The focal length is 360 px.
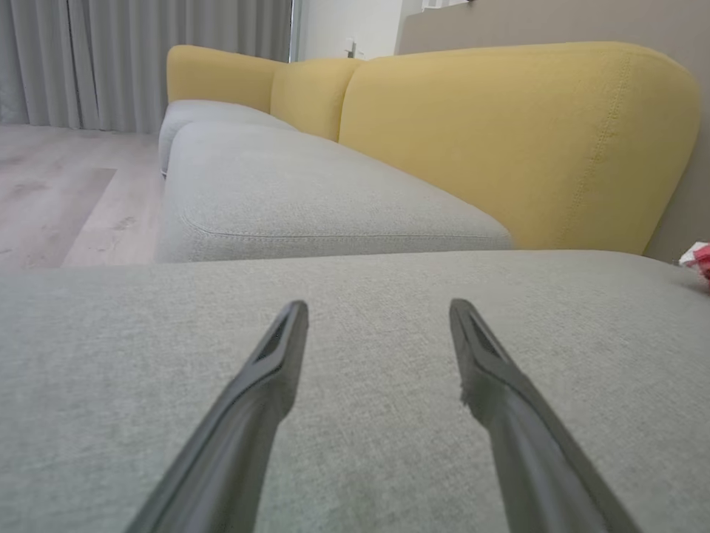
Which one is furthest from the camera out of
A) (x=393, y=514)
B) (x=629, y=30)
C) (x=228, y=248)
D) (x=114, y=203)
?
(x=114, y=203)

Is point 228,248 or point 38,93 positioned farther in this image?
point 38,93

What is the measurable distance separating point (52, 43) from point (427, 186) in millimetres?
3249

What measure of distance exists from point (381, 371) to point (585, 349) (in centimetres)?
12.2

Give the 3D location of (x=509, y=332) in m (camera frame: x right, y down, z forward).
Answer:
(0.088, 0.037, 0.196)

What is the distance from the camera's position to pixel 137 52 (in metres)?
2.84

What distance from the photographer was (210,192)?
20.04 inches

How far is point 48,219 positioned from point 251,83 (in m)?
1.63

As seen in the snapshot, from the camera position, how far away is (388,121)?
113.7 centimetres

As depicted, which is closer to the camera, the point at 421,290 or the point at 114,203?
the point at 421,290

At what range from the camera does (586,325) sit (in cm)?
21.8

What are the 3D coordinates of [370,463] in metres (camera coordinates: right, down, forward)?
(0.005, 0.063, 0.112)

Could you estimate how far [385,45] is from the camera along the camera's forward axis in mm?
1748

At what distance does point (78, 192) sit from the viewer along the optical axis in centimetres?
150.2

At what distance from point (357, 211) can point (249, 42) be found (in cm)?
325.8

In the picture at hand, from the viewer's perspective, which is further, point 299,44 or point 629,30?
point 299,44

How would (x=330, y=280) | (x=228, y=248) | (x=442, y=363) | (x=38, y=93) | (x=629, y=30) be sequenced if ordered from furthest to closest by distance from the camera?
(x=38, y=93), (x=629, y=30), (x=228, y=248), (x=330, y=280), (x=442, y=363)

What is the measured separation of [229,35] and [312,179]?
3139 mm

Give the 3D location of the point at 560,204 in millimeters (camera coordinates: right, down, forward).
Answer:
(363, -109, 615)

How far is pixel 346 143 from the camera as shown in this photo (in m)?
1.44

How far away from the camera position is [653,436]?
0.442 ft

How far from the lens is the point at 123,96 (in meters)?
2.90

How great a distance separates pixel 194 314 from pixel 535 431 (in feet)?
0.54
